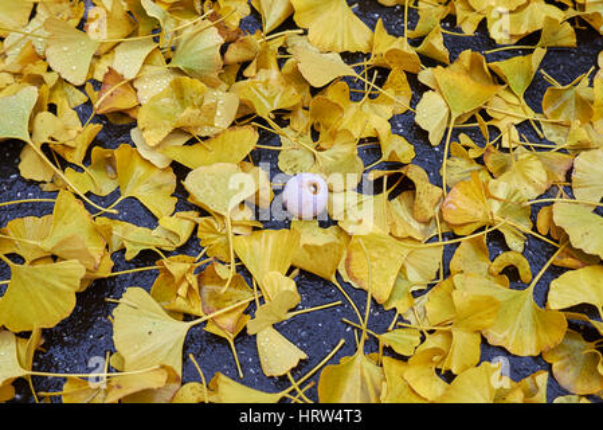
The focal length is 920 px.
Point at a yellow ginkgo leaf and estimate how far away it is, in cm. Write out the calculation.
Position in the image: (516, 317)
Endpoints: (457, 274), (556, 344)
Size in the image = √((556 − 457)² + (344 − 274)²) = 121 px
Physical size ≈ 6.7 cm
Depth = focal length × physical size / size in the image = 920 × 6.7 / 121 = 50.9 cm
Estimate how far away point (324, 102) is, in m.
0.557
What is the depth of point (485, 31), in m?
0.635
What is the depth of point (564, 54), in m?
0.631
